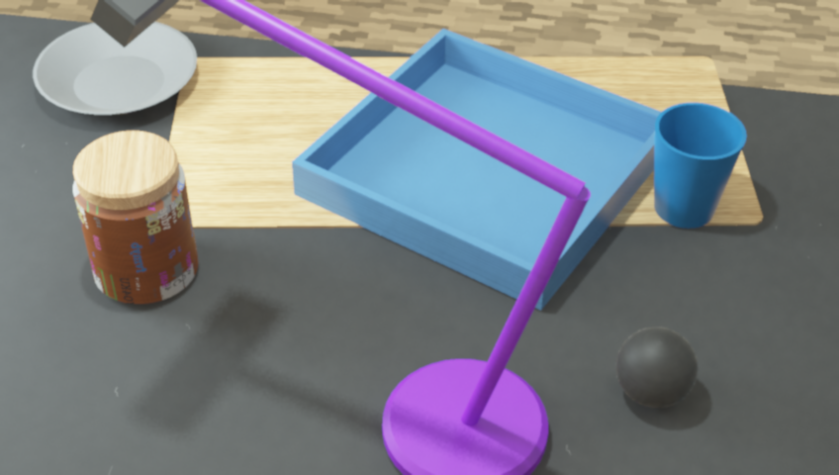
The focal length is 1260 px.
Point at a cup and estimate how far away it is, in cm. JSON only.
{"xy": [690, 176], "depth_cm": 97.8}
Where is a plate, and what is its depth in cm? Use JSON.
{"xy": [114, 70], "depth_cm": 117.0}
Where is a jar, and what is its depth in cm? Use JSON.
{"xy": [136, 217], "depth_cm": 89.5}
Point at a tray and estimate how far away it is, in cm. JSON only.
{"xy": [473, 179], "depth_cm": 106.2}
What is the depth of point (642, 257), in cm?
100.4
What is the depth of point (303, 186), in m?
1.036
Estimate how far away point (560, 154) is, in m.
1.086
